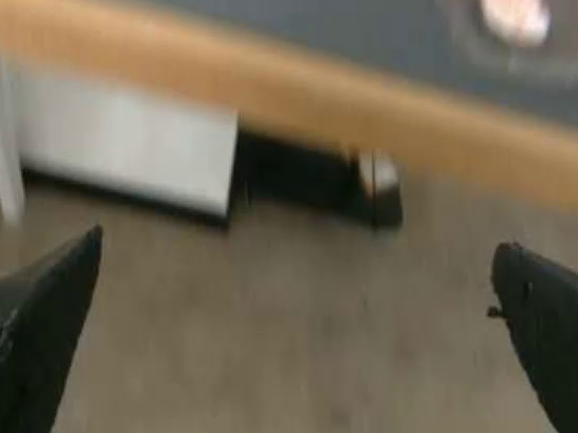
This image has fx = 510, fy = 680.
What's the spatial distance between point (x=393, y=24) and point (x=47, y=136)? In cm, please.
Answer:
105.0 cm
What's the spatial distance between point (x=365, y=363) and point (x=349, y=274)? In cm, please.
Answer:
20.3 cm
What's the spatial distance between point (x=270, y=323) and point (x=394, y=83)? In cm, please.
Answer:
100.0 cm
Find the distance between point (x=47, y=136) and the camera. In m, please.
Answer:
1.133 m
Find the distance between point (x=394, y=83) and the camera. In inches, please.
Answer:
9.6 in
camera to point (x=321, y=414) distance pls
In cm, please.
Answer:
111.0 cm
